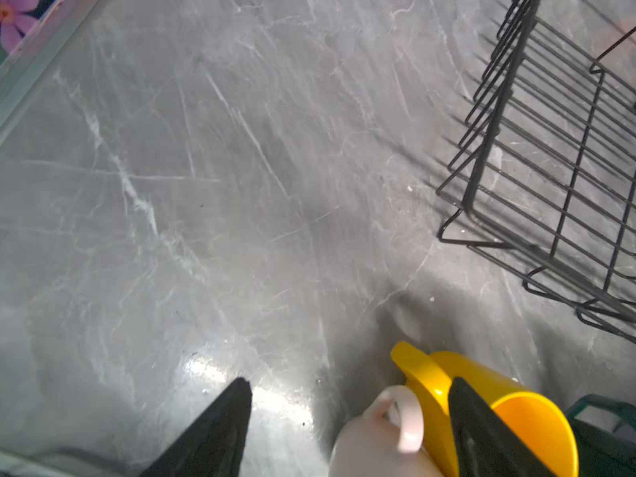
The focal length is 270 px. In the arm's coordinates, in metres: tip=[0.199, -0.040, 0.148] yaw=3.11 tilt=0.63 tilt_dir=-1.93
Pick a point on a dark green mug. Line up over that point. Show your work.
Dark green mug: pixel (604, 454)
Going straight down, the gripper lands at: (311, 325)
Offset right in the picture: about 0.219 m
Offset up in the picture: about -0.089 m
Picture right, in the arm's axes = (cos(yaw), sin(yaw)) = (cos(3.11), sin(3.11)) = (-1.000, 0.032)
Picture up, in the arm's axes = (-sin(yaw), cos(yaw)) = (-0.032, -1.000)
Move = offset right * picture right + offset up * picture up = 0.219 * (-1.000, 0.032) + (-0.089) * (-0.032, -1.000) = (-0.216, 0.096) m
New position = tip + move = (0.199, -0.040) + (-0.216, 0.096) = (-0.017, 0.056) m
Distance to move = sqrt((-0.216)^2 + 0.096^2) = 0.236 m
Lined up before the move (within 0.02 m)? 0.236 >= 0.02, so no
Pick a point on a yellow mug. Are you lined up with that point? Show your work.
Yellow mug: pixel (534, 429)
Going straight down, the gripper lands at: (311, 325)
Offset right in the picture: about 0.152 m
Offset up in the picture: about -0.063 m
Picture right, in the arm's axes = (cos(yaw), sin(yaw)) = (cos(3.11), sin(3.11)) = (-1.000, 0.032)
Picture up, in the arm's axes = (-sin(yaw), cos(yaw)) = (-0.032, -1.000)
Move = offset right * picture right + offset up * picture up = 0.152 * (-1.000, 0.032) + (-0.063) * (-0.032, -1.000) = (-0.150, 0.068) m
New position = tip + move = (0.199, -0.040) + (-0.150, 0.068) = (0.049, 0.028) m
Distance to move = sqrt((-0.150)^2 + 0.068^2) = 0.165 m
Lined up (within 0.02 m)? 0.165 >= 0.02, so no
